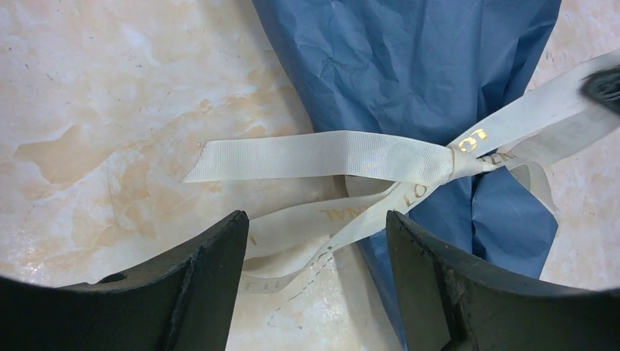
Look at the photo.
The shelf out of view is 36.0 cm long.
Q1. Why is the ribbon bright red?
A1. It isn't red; it's cream or off-white.

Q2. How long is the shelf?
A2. 36.0 cm

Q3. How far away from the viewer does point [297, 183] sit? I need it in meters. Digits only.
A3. 0.21

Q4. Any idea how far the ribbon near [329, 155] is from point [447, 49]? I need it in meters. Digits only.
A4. 0.09

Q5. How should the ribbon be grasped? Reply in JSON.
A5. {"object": "ribbon", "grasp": "pinch a loose end", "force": "gentle", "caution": "avoid snagging the knot"}

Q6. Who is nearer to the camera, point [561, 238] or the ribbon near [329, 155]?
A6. ribbon near [329, 155]

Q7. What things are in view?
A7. A cream ribbon with gold markings, something dark blue and smooth under it, a marbled beige surface, and dark gripper parts at the edges.

